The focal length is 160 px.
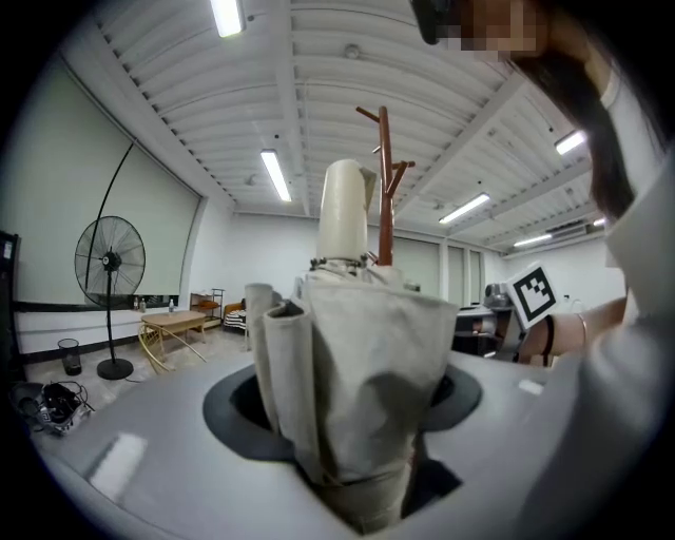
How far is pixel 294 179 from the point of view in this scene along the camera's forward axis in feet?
8.126

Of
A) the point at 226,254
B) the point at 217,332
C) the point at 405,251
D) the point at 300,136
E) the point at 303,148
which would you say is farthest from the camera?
the point at 405,251

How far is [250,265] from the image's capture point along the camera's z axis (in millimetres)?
3234

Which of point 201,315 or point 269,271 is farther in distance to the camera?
point 269,271

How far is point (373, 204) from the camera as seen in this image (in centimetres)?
306.1

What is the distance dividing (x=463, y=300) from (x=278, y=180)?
203.73 inches

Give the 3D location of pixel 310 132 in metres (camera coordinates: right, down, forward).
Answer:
(-0.333, -1.614, 1.526)

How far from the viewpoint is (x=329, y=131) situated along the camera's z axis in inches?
59.26

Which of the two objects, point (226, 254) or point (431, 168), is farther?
point (226, 254)

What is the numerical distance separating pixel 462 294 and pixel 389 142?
16.073 ft

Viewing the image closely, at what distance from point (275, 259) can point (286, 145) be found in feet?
7.419

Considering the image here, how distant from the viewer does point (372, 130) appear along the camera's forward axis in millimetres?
1439

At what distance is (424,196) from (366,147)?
1407 mm

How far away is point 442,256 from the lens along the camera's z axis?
12.437 feet

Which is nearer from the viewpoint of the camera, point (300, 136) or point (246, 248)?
point (300, 136)

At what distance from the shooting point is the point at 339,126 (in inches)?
56.18

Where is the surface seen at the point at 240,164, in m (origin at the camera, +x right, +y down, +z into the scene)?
(-1.557, -1.669, 2.028)

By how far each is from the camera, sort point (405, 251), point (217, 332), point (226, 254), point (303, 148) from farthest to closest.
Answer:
1. point (405, 251)
2. point (226, 254)
3. point (217, 332)
4. point (303, 148)

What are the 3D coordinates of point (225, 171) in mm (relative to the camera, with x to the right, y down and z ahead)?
(-1963, -1683, 2148)

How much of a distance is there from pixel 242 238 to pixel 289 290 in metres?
1.631

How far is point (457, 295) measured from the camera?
377.0 cm

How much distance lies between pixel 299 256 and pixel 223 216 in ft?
6.231

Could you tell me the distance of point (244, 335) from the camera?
254.8cm
